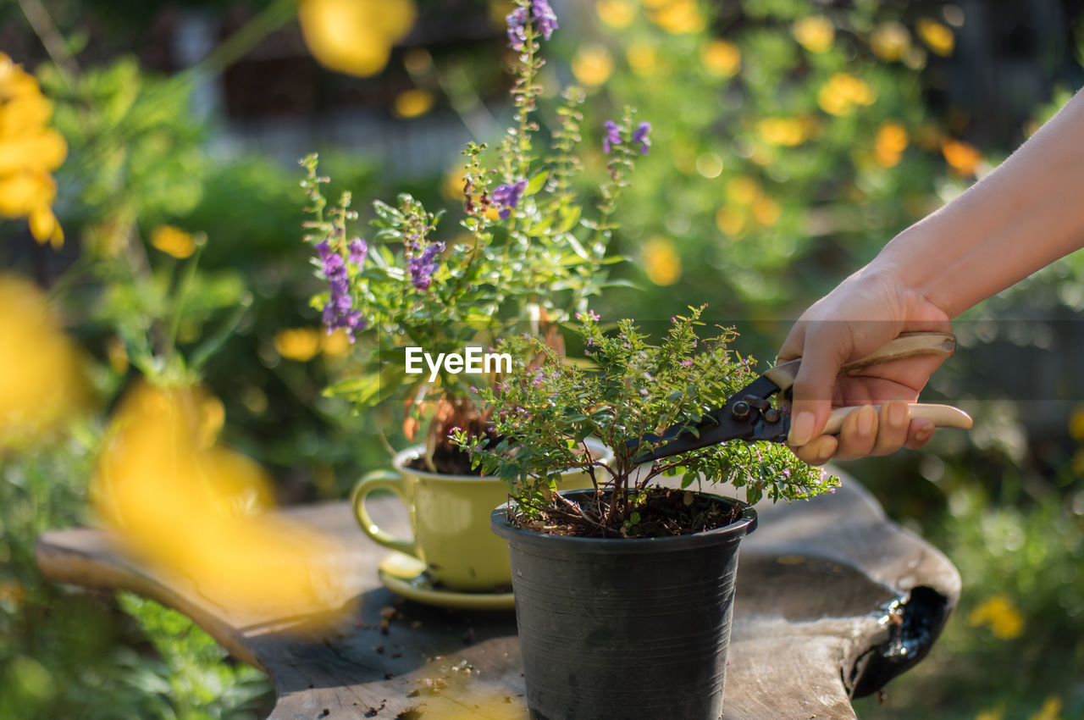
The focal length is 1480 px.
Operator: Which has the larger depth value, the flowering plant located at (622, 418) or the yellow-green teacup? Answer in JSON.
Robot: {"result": "yellow-green teacup"}
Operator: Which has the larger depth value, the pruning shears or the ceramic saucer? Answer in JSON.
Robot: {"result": "ceramic saucer"}
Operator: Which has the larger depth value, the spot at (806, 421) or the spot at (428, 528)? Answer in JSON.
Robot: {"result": "spot at (428, 528)"}
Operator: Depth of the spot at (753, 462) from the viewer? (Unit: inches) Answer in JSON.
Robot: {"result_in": 31.7}
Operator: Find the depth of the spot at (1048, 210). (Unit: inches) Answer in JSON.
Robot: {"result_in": 32.9}
